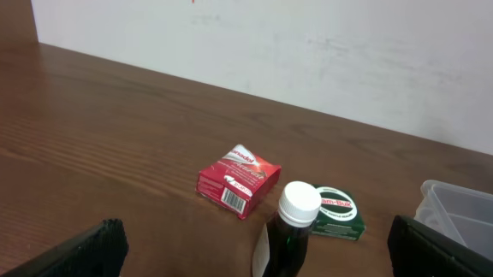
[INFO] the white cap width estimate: 2.8 centimeters
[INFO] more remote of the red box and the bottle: the red box
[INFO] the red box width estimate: 7.1 centimeters
